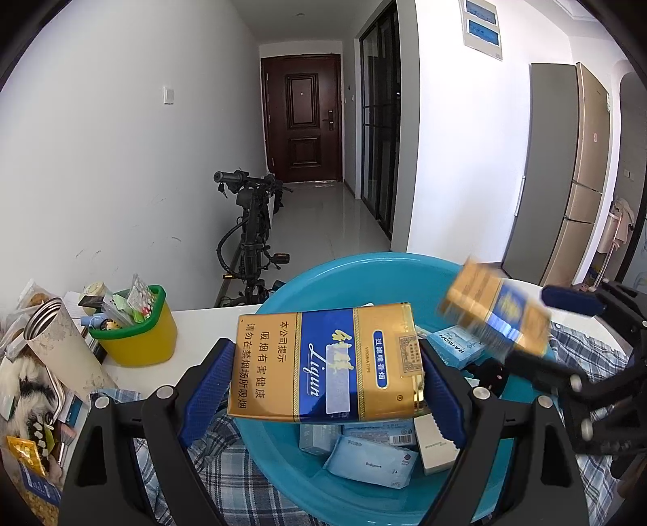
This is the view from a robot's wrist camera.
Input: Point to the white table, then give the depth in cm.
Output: (201, 323), 38.8 cm
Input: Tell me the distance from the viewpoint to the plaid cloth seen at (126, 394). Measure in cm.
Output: Along the camera's viewing axis, the plaid cloth seen at (126, 394) is 22.1 cm out.
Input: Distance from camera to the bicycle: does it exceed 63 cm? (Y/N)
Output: Y
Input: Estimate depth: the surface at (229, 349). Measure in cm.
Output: The range from the camera to the surface at (229, 349) is 10.4 cm.
